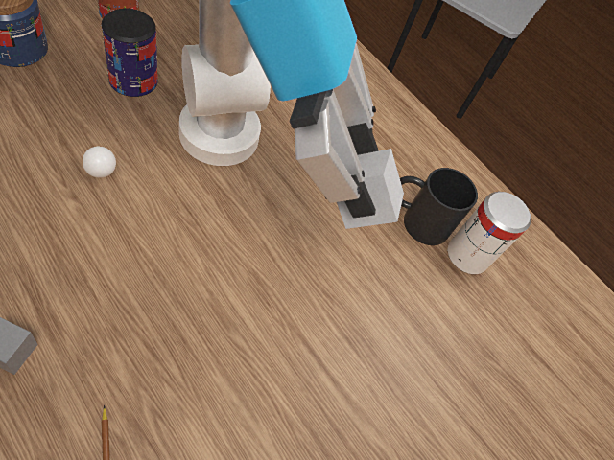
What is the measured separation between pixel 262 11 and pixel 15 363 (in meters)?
0.491

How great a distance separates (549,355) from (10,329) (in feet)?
2.206

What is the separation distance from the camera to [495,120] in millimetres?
2427

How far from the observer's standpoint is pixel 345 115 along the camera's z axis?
36.2cm

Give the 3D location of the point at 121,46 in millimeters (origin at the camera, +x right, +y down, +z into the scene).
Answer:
(-260, -257, 747)

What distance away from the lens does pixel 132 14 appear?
76.8cm

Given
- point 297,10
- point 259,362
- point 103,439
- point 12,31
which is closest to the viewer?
point 297,10

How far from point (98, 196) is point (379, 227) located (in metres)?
0.398

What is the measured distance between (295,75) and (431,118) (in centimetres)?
70.8

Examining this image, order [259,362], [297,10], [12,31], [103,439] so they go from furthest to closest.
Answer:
[12,31]
[259,362]
[103,439]
[297,10]

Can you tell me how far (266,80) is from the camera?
0.703 meters

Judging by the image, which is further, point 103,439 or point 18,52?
point 18,52

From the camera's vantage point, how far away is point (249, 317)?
67.1cm

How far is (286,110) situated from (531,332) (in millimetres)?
507

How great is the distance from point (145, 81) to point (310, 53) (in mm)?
606

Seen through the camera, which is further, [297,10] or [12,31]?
[12,31]

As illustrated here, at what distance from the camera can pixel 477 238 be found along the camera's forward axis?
2.350 feet

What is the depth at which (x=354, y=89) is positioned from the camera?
34.4cm

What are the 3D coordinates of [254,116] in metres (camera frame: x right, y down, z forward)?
(-0.080, -0.173, 0.812)

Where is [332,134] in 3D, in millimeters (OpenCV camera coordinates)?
(15, -56, 312)

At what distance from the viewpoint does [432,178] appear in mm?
763

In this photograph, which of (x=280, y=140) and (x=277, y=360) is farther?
(x=280, y=140)

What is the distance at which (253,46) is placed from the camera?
0.279 meters
